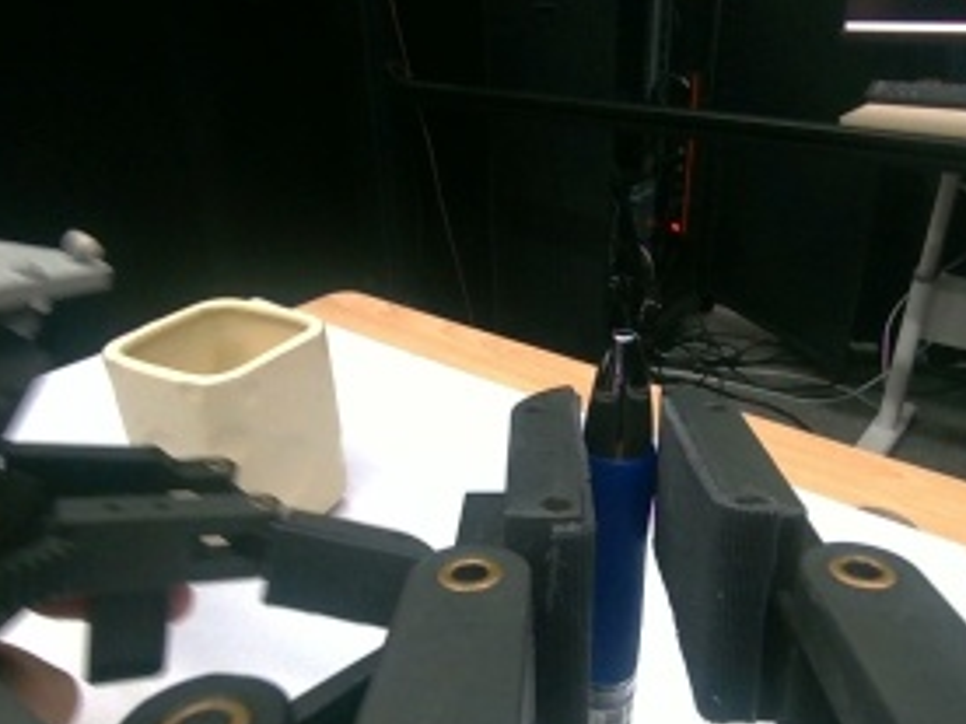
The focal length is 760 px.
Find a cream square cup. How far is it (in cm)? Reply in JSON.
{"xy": [253, 403], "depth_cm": 34.1}
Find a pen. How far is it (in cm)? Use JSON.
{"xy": [621, 403], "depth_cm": 8.8}
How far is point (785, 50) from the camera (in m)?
1.753
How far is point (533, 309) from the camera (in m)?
1.820
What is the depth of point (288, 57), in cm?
116.8
